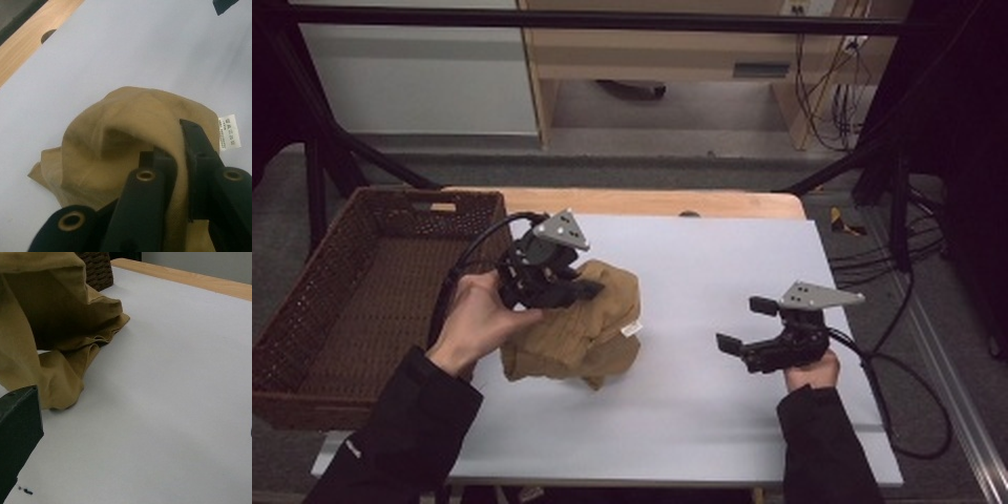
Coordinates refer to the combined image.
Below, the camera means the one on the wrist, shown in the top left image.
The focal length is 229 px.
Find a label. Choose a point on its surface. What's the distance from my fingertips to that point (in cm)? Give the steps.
Where the fingertips would meet: pixel (170, 141), depth ≈ 11.4 cm
Label: pixel (229, 130), depth ≈ 33.6 cm
Forward = object depth - fingertip depth = 33.6 - 11.4 = 22.2 cm
Right of the fingertips ≈ 10.5 cm
Down from the fingertips ≈ -0.1 cm
Straight-line distance = √(forward² + right² + down²) = √(22.2² + 10.5² + (-0.1)²) = 24.6 cm
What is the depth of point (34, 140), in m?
0.344
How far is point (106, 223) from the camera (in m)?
0.066
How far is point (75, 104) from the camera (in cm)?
36.6
